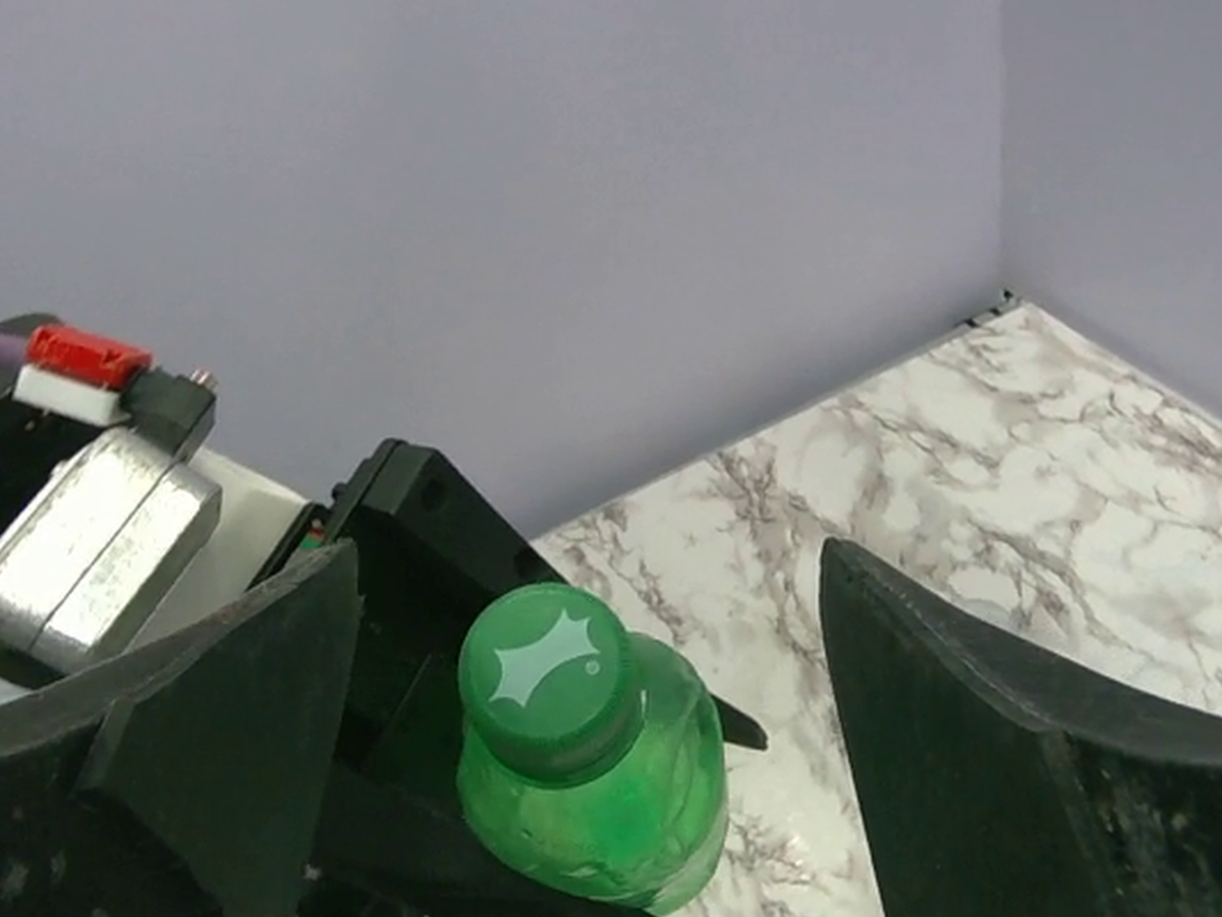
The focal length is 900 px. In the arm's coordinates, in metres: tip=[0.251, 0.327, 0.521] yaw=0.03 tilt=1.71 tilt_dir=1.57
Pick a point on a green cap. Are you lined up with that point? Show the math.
Green cap: at (551, 688)
Spot straight below the gripper: (643, 696)
Gap right in the image ≈ -0.009 m
Gap up in the image ≈ -0.017 m
Image right, in the arm's axes = (cos(yaw), sin(yaw)) = (cos(0.03), sin(0.03)) = (1.000, 0.030)
Image up, in the arm's axes = (-sin(yaw), cos(yaw)) = (-0.030, 1.000)
Move = gap right · image right + gap up · image up = -0.009 · (1.000, 0.030) + (-0.017) · (-0.030, 1.000) = (-0.008, -0.017) m
Target = tip + move = (0.251, 0.327) + (-0.008, -0.017) = (0.243, 0.310) m
Distance to move = √((-0.008)² + (-0.017)²) = 0.019 m
Lined up (within 0.02 m)? 0.019 < 0.02, so yes
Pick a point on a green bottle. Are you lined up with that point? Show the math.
Green bottle: at (592, 776)
Spot straight below the gripper: (643, 696)
Gap right in the image ≈ -0.009 m
Gap up in the image ≈ -0.019 m
Image right, in the arm's axes = (cos(yaw), sin(yaw)) = (cos(0.03), sin(0.03)) = (1.000, 0.030)
Image up, in the arm's axes = (-sin(yaw), cos(yaw)) = (-0.030, 1.000)
Move = gap right · image right + gap up · image up = -0.009 · (1.000, 0.030) + (-0.019) · (-0.030, 1.000) = (-0.008, -0.019) m
Target = tip + move = (0.251, 0.327) + (-0.008, -0.019) = (0.243, 0.308) m
Distance to move = √((-0.008)² + (-0.019)²) = 0.021 m
Lined up (within 0.02 m)? 0.021 ≥ 0.02, so no
